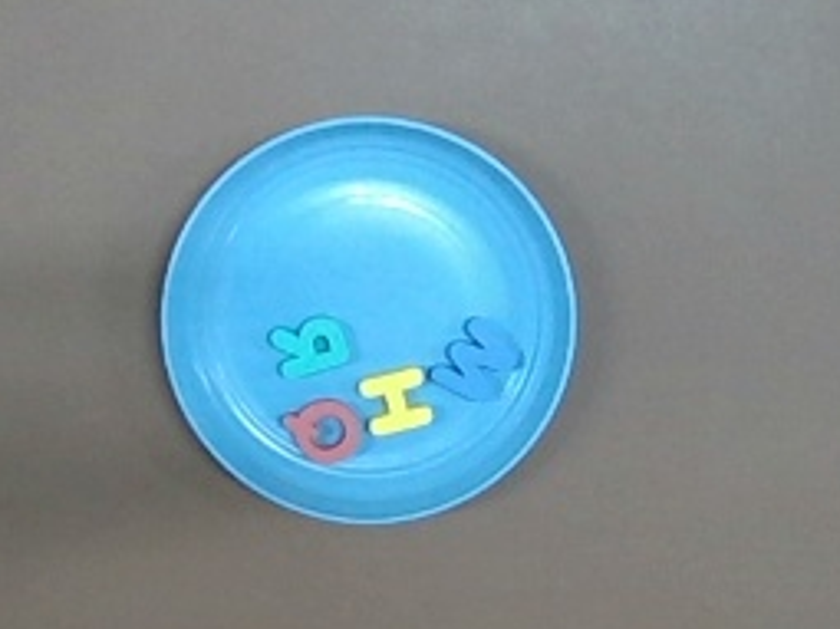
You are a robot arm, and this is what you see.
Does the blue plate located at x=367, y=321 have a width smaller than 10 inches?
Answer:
yes
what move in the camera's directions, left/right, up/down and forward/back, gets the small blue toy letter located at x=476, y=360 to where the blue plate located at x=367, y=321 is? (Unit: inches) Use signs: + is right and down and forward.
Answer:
[-2.1, -0.8, 0.0]
